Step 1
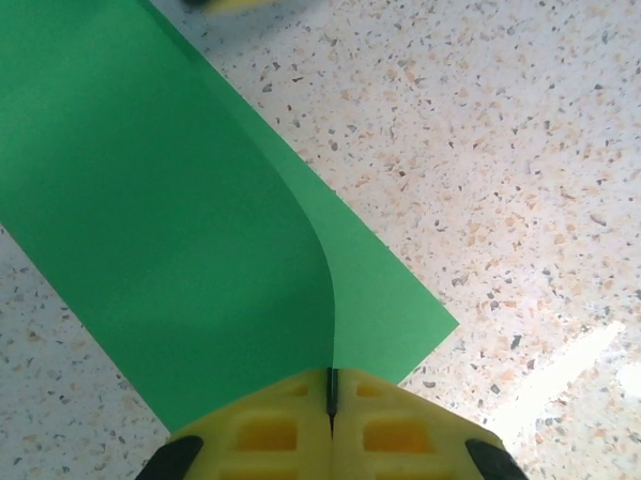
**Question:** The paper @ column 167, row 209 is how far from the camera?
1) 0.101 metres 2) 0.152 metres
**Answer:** 2

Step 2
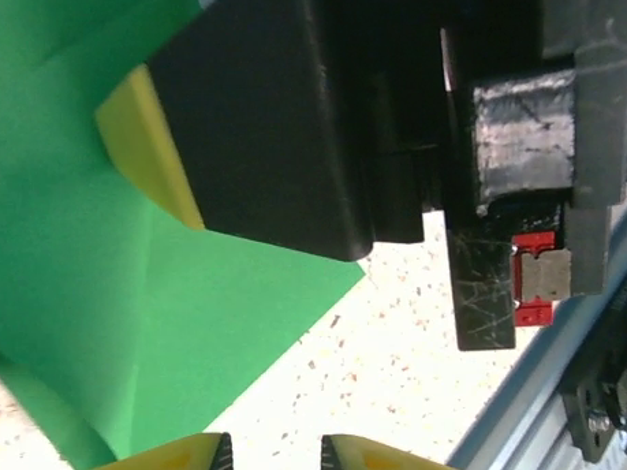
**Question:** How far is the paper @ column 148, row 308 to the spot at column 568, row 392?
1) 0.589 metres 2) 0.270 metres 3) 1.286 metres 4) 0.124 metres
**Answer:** 2

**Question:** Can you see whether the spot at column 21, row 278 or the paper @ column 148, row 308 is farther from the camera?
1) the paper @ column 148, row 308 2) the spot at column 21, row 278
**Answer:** 1

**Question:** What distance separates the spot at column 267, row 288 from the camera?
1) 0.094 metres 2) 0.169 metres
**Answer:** 2

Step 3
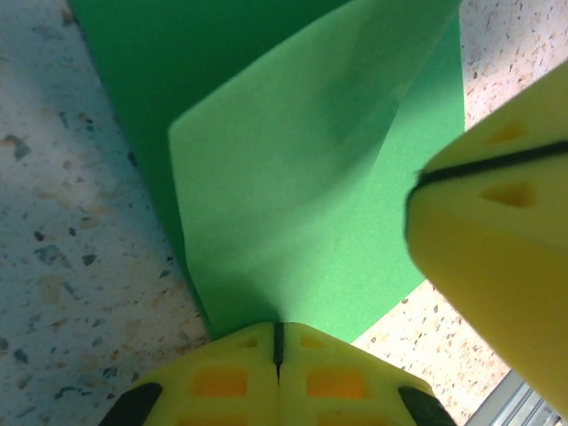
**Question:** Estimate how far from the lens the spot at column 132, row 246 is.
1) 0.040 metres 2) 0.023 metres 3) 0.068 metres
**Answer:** 3

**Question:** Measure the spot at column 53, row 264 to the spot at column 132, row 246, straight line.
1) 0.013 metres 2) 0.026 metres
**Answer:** 1

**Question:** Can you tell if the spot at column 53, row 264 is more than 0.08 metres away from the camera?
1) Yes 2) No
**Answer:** 2

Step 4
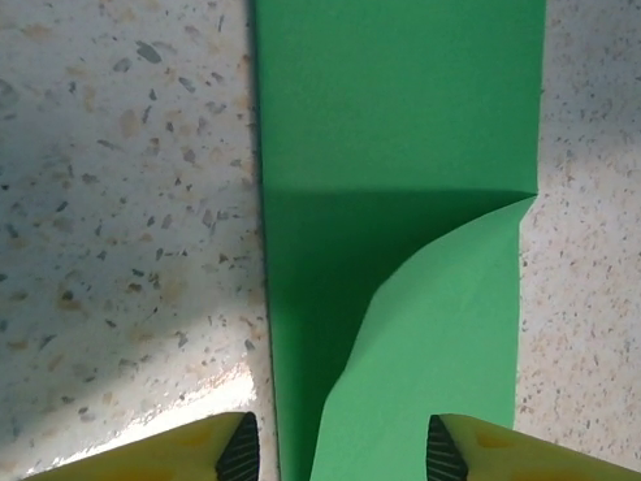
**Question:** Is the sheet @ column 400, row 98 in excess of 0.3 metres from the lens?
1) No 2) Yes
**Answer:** 1

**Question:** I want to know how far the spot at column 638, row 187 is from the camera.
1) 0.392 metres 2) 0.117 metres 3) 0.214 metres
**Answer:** 3

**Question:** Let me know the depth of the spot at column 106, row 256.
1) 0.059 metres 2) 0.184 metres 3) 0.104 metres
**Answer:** 3

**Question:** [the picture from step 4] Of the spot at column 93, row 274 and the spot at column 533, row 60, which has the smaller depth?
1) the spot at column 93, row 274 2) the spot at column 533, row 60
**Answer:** 1

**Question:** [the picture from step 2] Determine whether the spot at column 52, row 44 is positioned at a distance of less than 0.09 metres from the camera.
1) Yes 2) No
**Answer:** 2

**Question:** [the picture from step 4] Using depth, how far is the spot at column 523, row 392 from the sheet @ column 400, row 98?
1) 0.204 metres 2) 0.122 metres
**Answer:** 2

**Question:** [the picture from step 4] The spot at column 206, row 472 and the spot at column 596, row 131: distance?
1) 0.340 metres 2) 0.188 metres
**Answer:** 2

